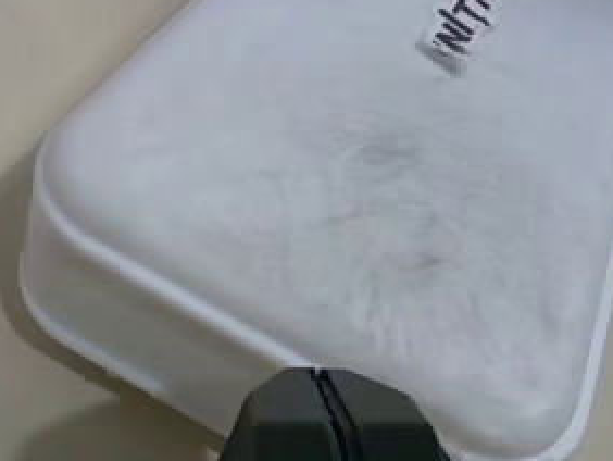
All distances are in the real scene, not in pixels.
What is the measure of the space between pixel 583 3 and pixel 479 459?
0.345 ft

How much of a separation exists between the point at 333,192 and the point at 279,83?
2.1 centimetres

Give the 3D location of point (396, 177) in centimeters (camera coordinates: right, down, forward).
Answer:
(1.2, -0.7, 12.1)

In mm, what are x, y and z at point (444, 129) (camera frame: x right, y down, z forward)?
(20, -15, 132)

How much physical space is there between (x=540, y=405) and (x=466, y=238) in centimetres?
2.5

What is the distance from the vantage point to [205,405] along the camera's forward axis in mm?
108

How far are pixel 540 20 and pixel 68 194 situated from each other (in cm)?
9.7

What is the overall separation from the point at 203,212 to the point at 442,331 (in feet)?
0.107

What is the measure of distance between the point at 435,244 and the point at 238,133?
3.0 centimetres

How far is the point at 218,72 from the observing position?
0.409ft

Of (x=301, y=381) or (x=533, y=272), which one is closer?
(x=301, y=381)

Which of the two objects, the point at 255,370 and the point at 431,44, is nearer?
the point at 255,370

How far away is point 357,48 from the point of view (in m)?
0.139

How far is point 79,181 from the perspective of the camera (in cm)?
10.4

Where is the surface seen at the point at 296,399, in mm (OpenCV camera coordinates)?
(-1, 16, 79)

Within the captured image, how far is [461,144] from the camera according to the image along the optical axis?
0.428ft

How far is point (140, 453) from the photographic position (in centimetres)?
11.4

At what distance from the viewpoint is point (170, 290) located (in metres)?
0.101

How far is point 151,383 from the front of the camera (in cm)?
11.0

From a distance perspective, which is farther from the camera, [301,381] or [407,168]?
[407,168]

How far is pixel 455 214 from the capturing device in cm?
12.0
